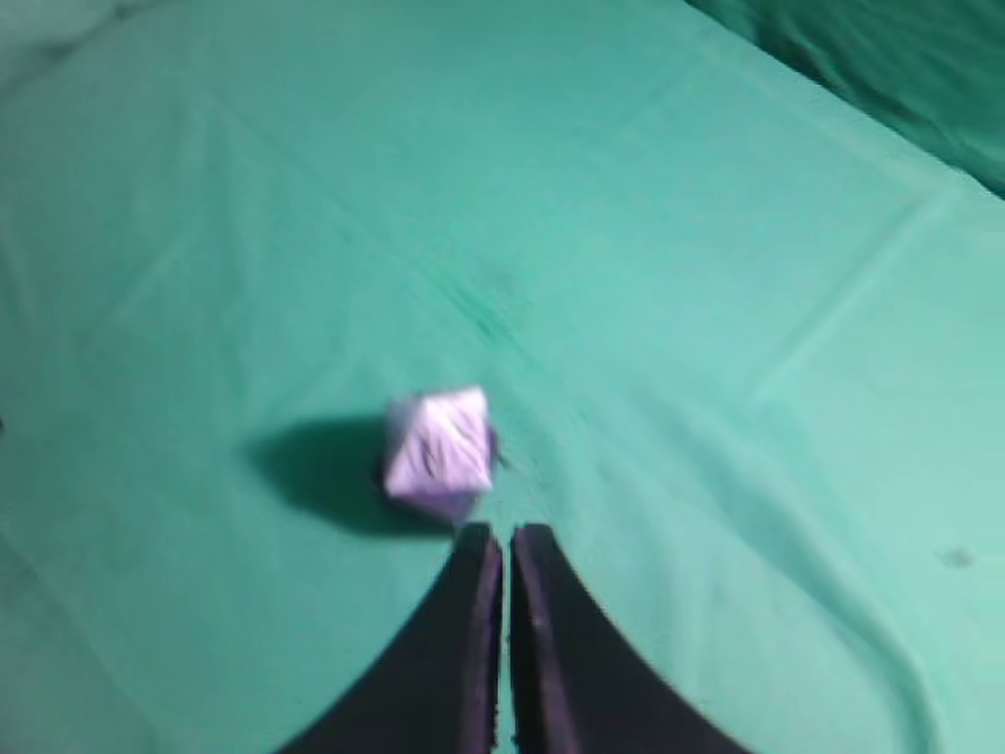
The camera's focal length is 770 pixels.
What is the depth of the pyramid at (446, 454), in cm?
44.5
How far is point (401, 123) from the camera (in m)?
0.660
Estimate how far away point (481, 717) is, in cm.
7.1
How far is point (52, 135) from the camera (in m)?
0.666
